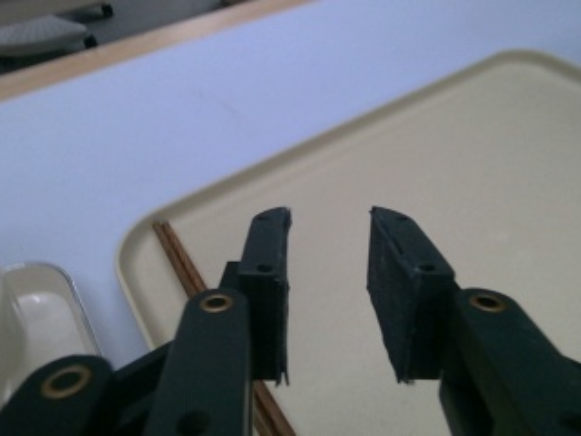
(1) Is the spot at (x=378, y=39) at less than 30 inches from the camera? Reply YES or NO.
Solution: YES.
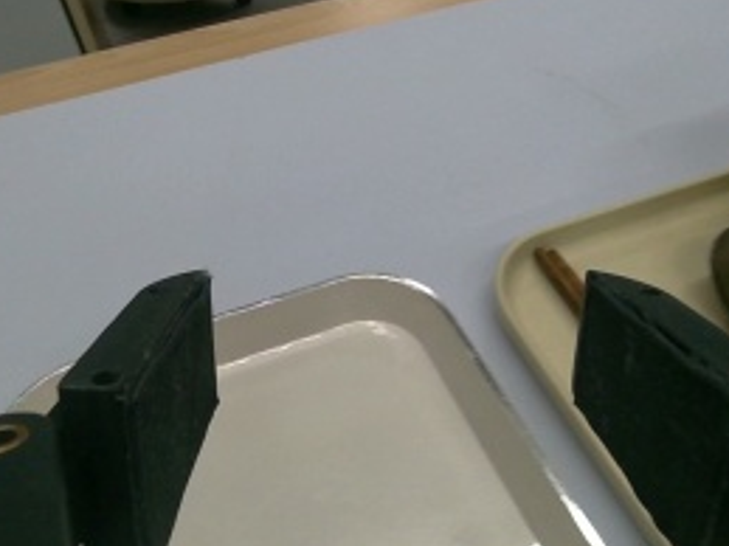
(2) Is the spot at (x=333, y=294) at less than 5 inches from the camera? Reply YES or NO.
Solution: NO.
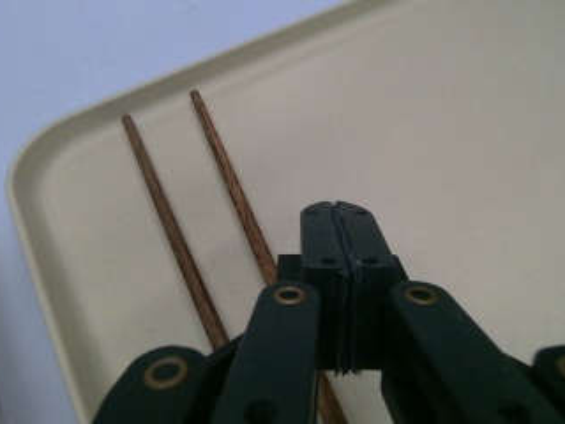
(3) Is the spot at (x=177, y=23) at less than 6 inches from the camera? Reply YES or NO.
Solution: NO.
